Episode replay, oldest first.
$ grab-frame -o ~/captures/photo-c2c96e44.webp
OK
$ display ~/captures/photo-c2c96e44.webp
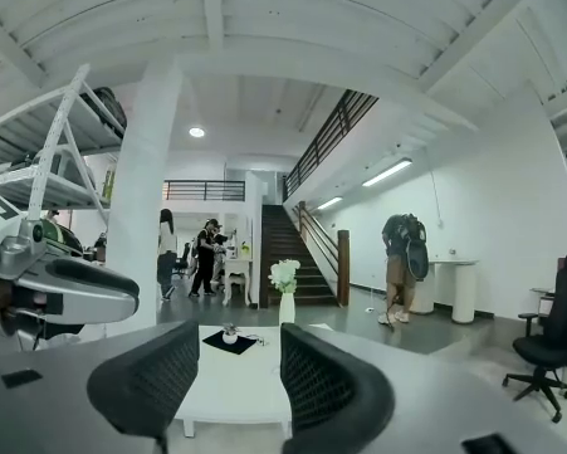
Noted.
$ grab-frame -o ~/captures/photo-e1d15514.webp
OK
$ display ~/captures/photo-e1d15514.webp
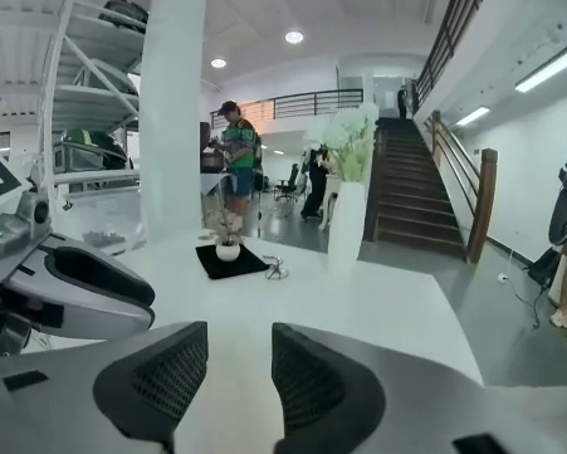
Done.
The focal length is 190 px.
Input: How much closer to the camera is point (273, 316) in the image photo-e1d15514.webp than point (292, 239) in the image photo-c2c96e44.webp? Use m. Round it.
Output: 4.6
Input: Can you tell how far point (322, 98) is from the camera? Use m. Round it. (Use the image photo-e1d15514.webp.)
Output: 5.3
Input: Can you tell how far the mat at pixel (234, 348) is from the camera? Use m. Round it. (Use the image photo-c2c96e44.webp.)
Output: 0.7
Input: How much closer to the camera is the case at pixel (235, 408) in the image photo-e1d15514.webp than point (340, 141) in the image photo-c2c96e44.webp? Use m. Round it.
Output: 3.2
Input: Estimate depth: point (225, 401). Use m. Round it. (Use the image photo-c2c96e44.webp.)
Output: 0.4
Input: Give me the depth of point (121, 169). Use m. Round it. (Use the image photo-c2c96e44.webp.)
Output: 0.8
